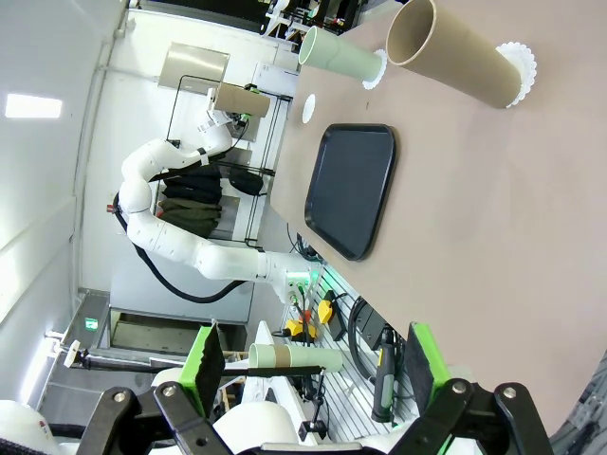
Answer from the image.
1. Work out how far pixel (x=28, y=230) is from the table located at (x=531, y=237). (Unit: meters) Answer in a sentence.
The distance separating pixel (x=28, y=230) and the table located at (x=531, y=237) is roughly 3.5 m.
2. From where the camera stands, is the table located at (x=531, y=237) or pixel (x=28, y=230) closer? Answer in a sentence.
The nearer to the camera, of the table located at (x=531, y=237) and pixel (x=28, y=230), is the table located at (x=531, y=237).
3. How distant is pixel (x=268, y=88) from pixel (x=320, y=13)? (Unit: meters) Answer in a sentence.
The actual distance between pixel (x=320, y=13) and pixel (x=268, y=88) is close to 1.5 m.
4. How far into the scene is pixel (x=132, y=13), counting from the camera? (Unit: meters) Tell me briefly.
The z-distance from the camera to pixel (x=132, y=13) is 3.4 m.
